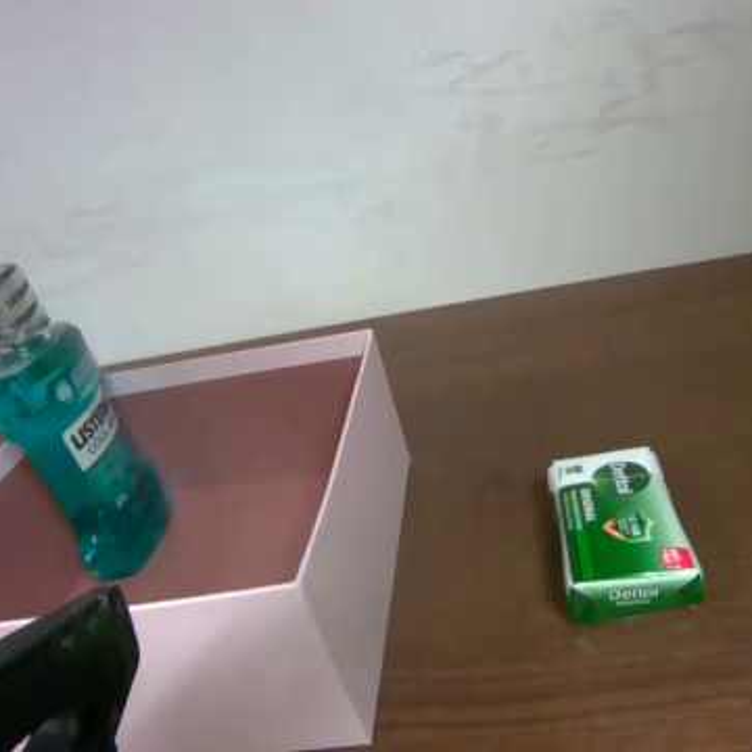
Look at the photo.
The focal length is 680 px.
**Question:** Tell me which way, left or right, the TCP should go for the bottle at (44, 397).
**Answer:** Confirmed: left.

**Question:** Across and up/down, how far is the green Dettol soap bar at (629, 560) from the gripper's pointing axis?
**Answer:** Go 2.8 inches to the right and 4.8 inches down.

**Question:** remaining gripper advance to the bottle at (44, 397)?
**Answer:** Close to 8.7 inches.

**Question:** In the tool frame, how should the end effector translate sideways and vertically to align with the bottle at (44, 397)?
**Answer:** To line the gripper up with the bottle at (44, 397) in its own frame, it should move 8.0 inches to the left and 3.0 inches down.

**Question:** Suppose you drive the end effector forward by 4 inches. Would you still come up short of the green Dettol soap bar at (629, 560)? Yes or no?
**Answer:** yes

